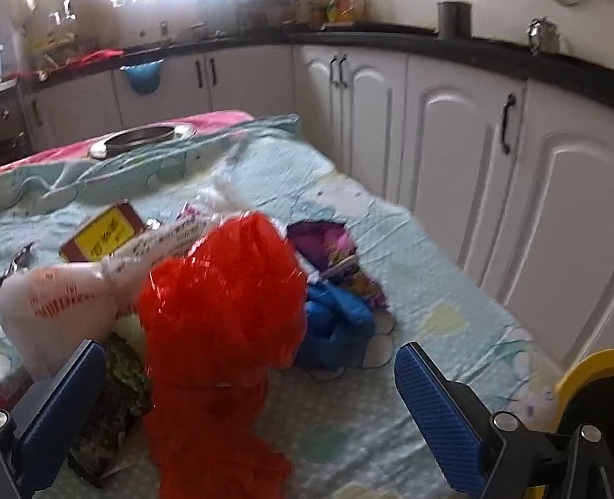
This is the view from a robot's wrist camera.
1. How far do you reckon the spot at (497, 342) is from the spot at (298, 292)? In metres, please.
roughly 0.164 m
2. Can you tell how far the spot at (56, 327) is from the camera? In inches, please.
About 5.3 in.
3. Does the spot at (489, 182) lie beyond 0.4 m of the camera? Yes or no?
yes
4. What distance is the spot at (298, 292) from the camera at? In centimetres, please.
13.4 cm or so.
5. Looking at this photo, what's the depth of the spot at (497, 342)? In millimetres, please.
It's roughly 213 mm from the lens.
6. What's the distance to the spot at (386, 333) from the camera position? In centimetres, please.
That's 22.2 cm.
